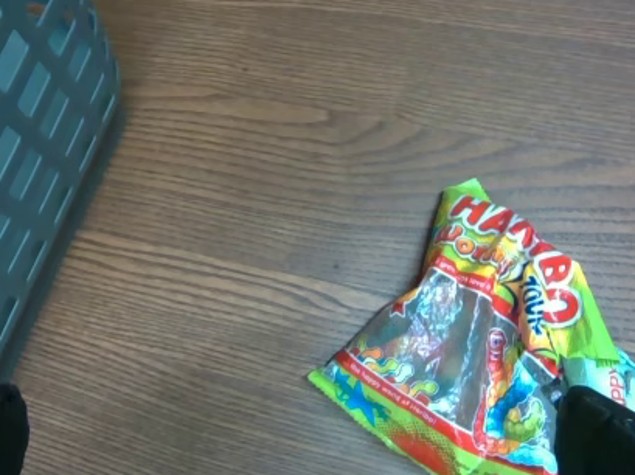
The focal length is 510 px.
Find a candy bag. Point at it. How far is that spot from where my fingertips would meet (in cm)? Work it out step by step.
Where the fingertips would meet: pixel (280, 414), depth ≈ 9.5 cm
Candy bag: pixel (443, 376), depth ≈ 26.7 cm
Ahead = object depth - fingertip depth = 26.7 - 9.5 = 17.2 cm
Right of the fingertips ≈ 8.4 cm
Down from the fingertips ≈ 4.1 cm
Distance = √(ahead² + right² + down²) = √(17.2² + 8.4² + 4.1²) = 19.6 cm
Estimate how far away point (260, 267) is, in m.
0.331
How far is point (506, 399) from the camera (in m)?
0.258
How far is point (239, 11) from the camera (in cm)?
39.7
